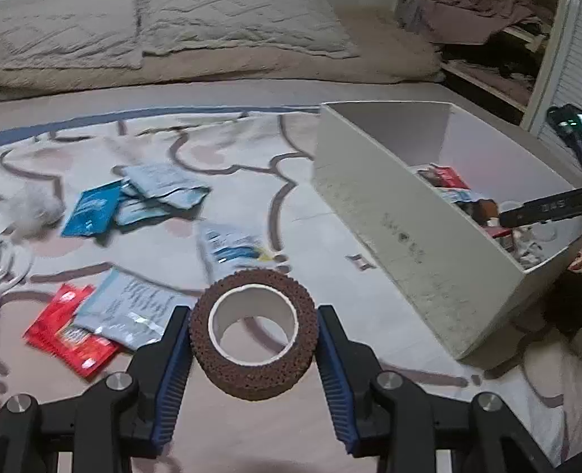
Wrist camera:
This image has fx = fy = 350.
<question>closest to cam between the spot at (490, 387) and the spot at (115, 381)?</question>
<answer>spot at (115, 381)</answer>
<question>What distance is the spot at (261, 117) from the camera at, in centimeters? Just the number.</question>
<answer>51.2</answer>
<question>Taking the spot at (272, 291) as the closer one, how much farther is the spot at (415, 105), in centimeters? Just the number.</question>
<answer>34.7</answer>
<question>Give the depth of the spot at (336, 303) relative to the camera. Give it in centimeters. Just the number.</question>
<answer>30.2</answer>
<question>What's the camera's distance to the spot at (85, 348), in centimeters? Just the number.</question>
<answer>20.5</answer>
<question>I'd like to know the distance between the spot at (415, 105) and the spot at (115, 381). Give it in centimeters. Just the number.</question>
<answer>51.0</answer>
